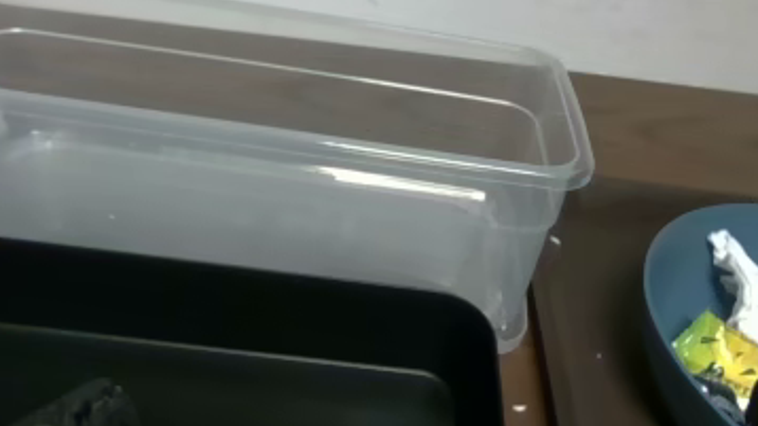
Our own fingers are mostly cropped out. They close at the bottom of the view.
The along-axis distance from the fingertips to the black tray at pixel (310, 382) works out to 15 centimeters.
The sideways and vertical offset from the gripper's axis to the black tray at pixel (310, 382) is 5 centimeters left and 14 centimeters down.
